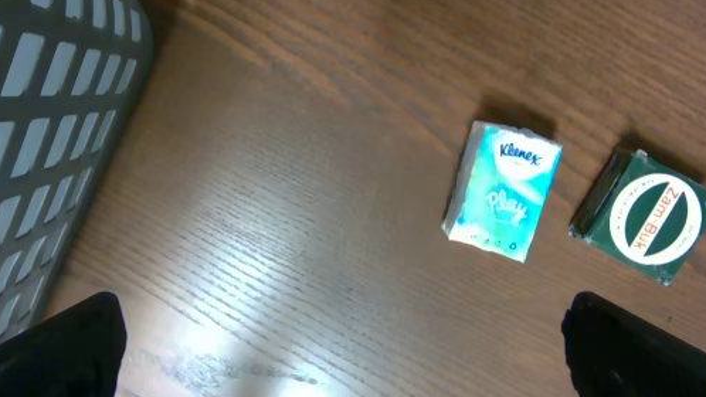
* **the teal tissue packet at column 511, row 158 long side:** 7.5 centimetres
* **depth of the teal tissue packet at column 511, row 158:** 27.3 centimetres
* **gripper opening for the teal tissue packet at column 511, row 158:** 5.2 centimetres
